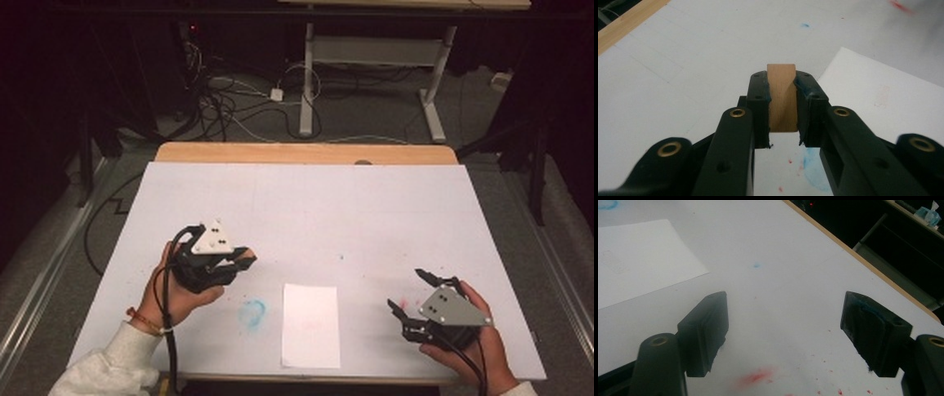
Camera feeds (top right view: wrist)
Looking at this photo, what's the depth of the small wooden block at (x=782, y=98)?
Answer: From the viewpoint of this photo, the small wooden block at (x=782, y=98) is 101 mm away.
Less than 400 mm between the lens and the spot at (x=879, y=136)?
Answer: Yes.
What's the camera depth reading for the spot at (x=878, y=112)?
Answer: The distance from the camera to the spot at (x=878, y=112) is 207 mm.
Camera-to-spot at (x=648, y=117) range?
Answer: The photo places the spot at (x=648, y=117) at a depth of 236 mm.
